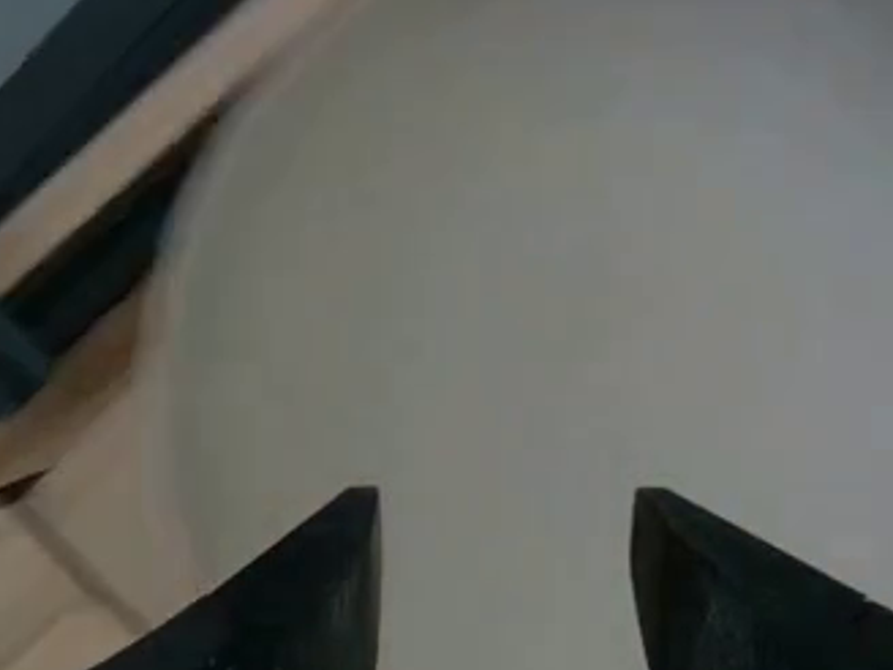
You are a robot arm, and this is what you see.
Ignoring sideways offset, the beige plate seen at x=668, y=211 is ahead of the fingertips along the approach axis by 9.7 cm.
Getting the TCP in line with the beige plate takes 3.9 cm right and 2.5 cm up.
